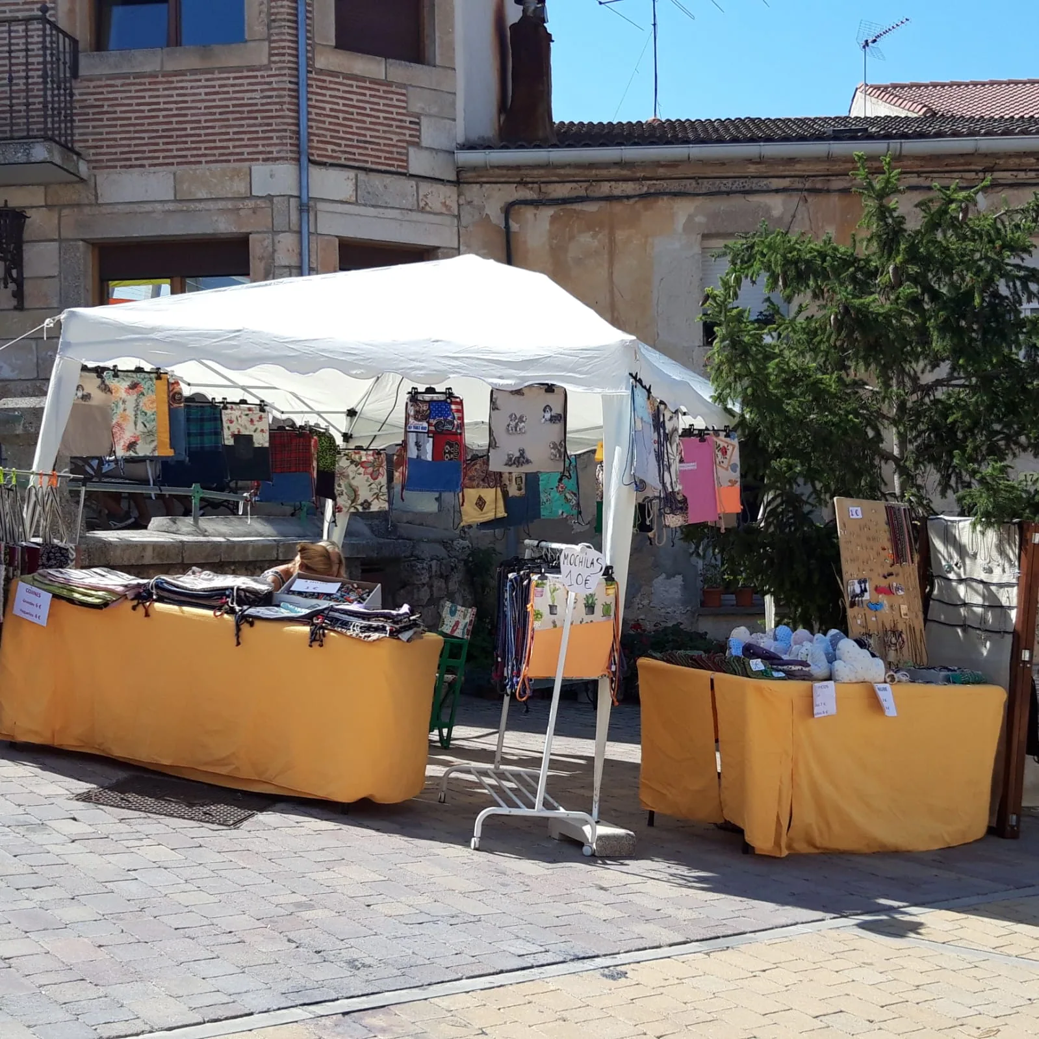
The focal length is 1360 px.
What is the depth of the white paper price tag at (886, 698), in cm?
675.0
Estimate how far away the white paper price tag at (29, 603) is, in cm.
734.8
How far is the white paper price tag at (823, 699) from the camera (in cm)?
658.2
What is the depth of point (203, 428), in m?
9.250
